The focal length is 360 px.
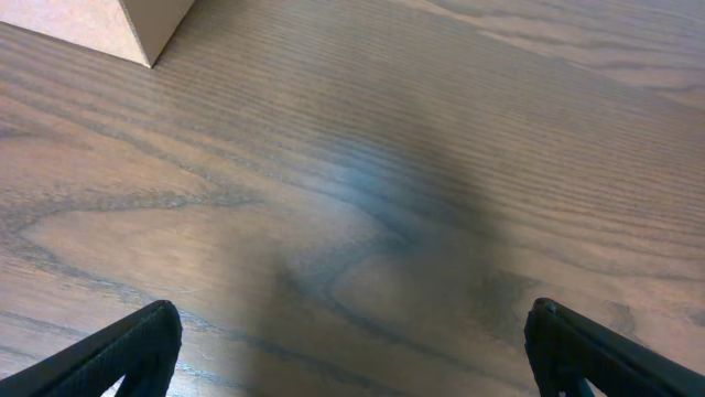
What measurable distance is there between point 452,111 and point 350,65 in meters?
0.07

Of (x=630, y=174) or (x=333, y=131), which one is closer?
(x=333, y=131)

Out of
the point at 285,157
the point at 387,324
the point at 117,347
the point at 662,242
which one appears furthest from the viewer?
the point at 662,242

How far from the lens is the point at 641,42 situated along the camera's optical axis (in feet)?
0.98

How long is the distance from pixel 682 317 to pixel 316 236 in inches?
8.39

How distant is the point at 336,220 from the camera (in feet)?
0.62

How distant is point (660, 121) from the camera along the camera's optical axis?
26.5 cm

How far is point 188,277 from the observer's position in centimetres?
16.3

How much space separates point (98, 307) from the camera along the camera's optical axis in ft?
0.50

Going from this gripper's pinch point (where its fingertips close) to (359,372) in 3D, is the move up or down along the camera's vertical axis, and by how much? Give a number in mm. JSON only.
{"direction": "down", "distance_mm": 44}

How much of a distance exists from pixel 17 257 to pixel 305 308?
0.417 ft

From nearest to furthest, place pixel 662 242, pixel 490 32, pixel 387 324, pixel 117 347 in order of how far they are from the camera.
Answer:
pixel 117 347
pixel 387 324
pixel 662 242
pixel 490 32

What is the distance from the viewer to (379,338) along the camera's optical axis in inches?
6.62

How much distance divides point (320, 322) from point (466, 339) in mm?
73

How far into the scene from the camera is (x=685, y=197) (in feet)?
0.78

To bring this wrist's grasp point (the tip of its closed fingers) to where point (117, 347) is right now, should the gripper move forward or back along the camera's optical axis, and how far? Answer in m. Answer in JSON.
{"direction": "back", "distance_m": 0.019}

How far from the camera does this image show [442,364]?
16.9 centimetres

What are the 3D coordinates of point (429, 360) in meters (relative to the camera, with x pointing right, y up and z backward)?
(0.038, -0.077, -0.168)

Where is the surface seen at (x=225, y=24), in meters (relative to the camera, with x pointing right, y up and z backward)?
(-0.079, 0.109, -0.225)

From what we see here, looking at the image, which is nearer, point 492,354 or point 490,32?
point 492,354

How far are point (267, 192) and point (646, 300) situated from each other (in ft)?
0.73

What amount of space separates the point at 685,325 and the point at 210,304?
0.26m

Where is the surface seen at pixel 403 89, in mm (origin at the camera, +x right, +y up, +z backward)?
(35, 69, -231)

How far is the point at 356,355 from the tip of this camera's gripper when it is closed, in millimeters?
78

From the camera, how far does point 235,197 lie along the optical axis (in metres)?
0.18

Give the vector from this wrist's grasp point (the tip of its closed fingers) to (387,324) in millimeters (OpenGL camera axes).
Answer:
(18, -26, -77)
